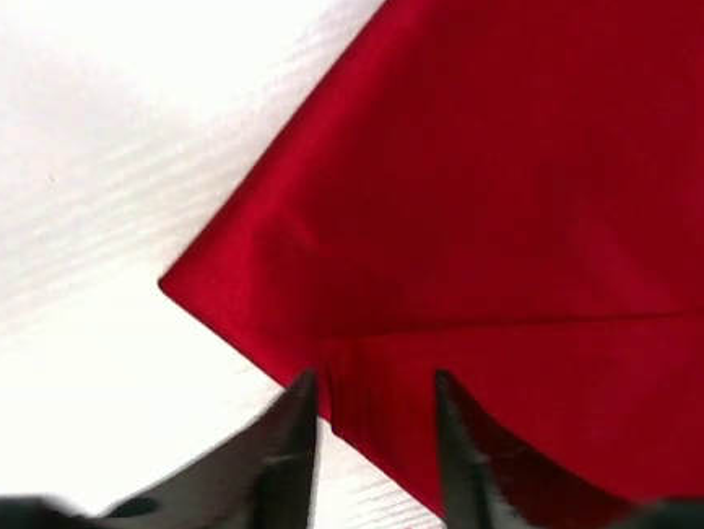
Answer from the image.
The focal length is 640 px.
If I'm looking through this camera, how far away is the napkin seen at (595,170)? Answer: 0.16 meters
What's the z-distance of the spot at (371,450) from the camera? Answer: 0.19 meters
Say how far the spot at (490,7) is from the napkin seen at (595,170). Answer: 0.05 meters
Find the real distance, not the image one, between the spot at (251,91) and the spot at (26,414). Answer: 0.11 meters
